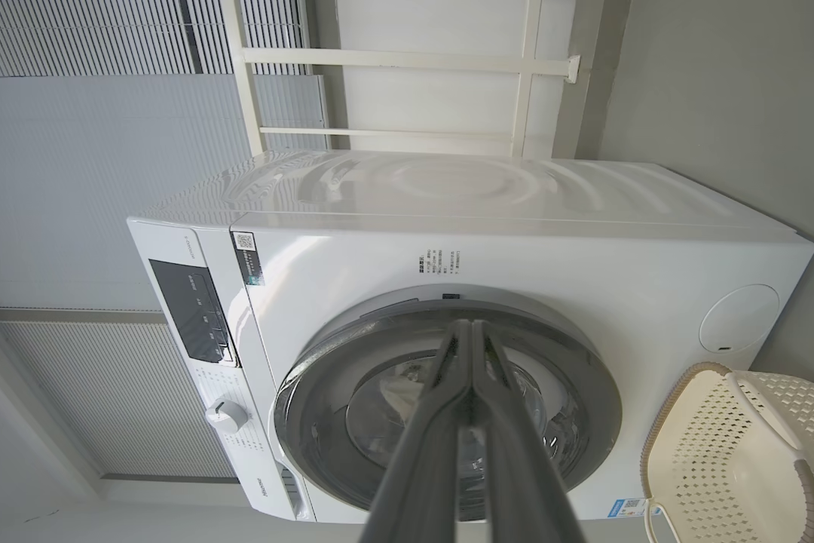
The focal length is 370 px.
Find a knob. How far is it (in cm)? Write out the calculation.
Position in the image: (227, 415)
Endpoints: (213, 404), (239, 428)
Apparent size = sqrt((239 - 213)^2 + (428 - 404)^2) = 35 px
Real size ≈ 5.1 cm
Depth = focal length * real size / apparent size = 370 * 5.1 / 35 = 53.9 cm
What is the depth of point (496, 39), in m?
0.989
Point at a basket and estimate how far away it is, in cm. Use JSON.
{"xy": [770, 470], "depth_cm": 50.0}
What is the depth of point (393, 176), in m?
0.547
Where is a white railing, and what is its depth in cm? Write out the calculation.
Position in the image: (529, 66)
Endpoints: (236, 78), (576, 78)
Apparent size = 576 - 236 = 340 px
Real size ≈ 87.7 cm
Depth = focal length * real size / apparent size = 370 * 87.7 / 340 = 95.4 cm
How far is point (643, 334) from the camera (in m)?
0.457
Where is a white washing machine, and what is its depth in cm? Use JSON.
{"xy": [321, 255], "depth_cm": 39.3}
